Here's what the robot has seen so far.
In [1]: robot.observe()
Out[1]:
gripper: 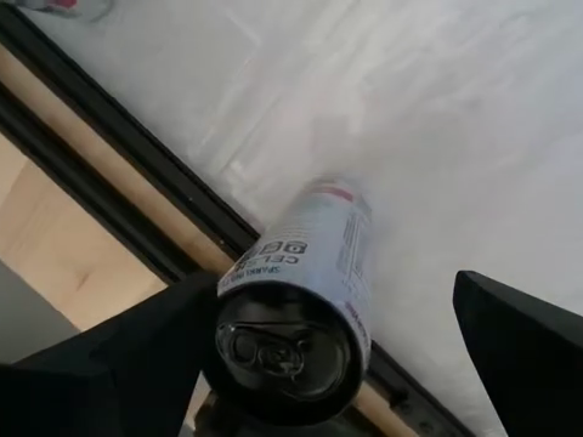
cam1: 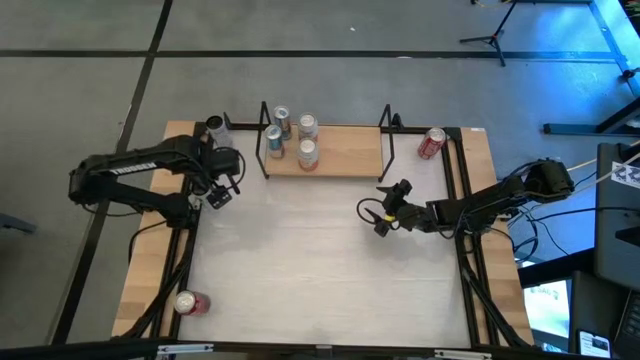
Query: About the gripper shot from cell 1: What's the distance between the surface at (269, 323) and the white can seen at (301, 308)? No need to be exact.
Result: about 10 mm
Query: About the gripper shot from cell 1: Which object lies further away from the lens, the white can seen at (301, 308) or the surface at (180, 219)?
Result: the surface at (180, 219)
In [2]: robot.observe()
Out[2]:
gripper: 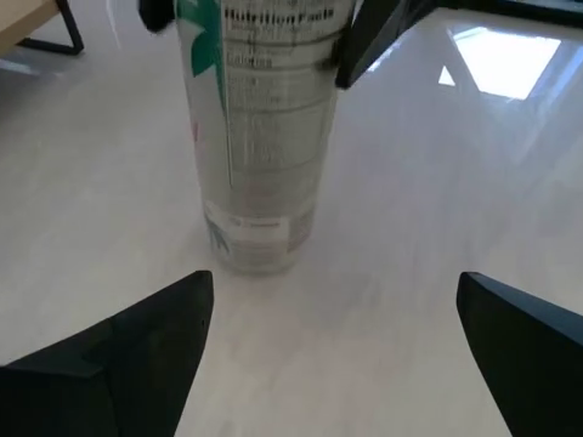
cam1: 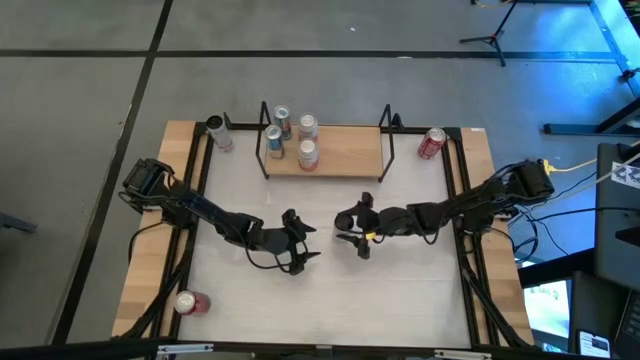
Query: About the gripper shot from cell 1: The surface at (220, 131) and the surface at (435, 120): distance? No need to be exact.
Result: about 142 mm
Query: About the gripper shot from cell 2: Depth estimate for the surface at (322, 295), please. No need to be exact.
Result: about 204 mm
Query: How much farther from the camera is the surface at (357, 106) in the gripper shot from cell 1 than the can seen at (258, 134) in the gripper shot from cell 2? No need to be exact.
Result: 126 mm
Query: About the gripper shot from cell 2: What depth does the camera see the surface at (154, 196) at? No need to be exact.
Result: about 236 mm
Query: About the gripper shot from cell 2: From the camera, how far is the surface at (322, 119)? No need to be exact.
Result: about 135 mm
